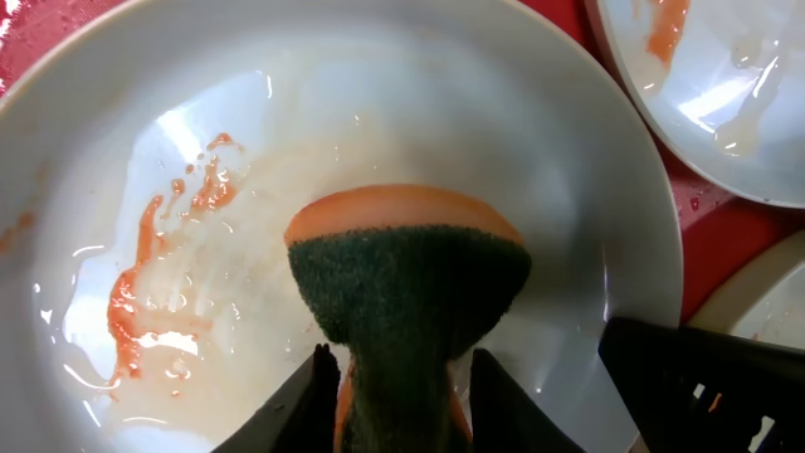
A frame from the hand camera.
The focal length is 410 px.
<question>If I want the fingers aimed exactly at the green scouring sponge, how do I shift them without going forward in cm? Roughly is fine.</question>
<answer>Right 0 centimeters and up 3 centimeters</answer>
